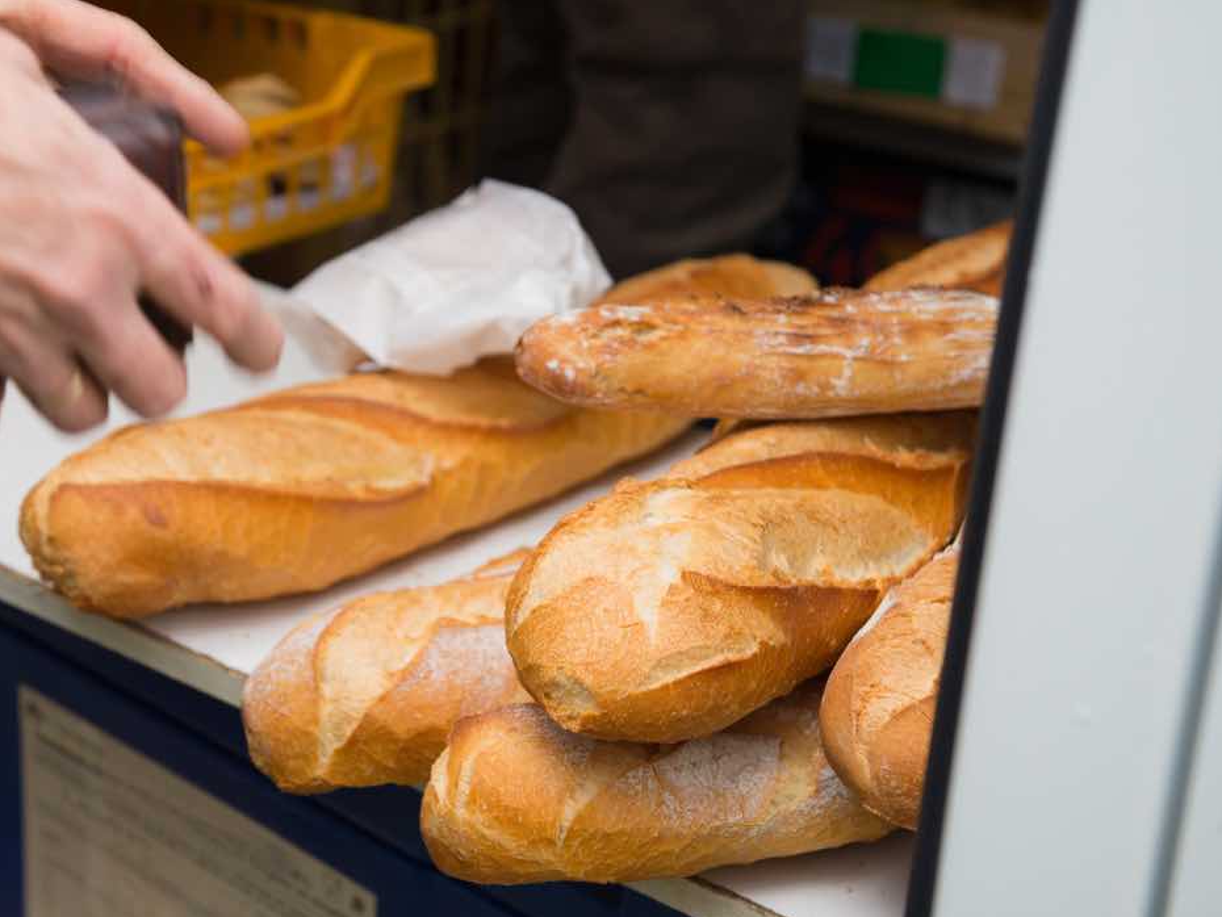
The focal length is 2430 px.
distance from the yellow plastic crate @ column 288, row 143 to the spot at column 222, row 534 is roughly 35 cm
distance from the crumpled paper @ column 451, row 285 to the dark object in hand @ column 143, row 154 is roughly 31 cm
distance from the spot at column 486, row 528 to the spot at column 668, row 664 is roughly 25 cm
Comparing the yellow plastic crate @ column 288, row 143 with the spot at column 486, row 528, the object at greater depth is the yellow plastic crate @ column 288, row 143.
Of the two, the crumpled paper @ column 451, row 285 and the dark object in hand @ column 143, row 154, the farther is the crumpled paper.
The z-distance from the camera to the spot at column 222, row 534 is 90 cm.
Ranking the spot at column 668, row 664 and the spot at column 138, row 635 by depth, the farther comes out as the spot at column 138, row 635.
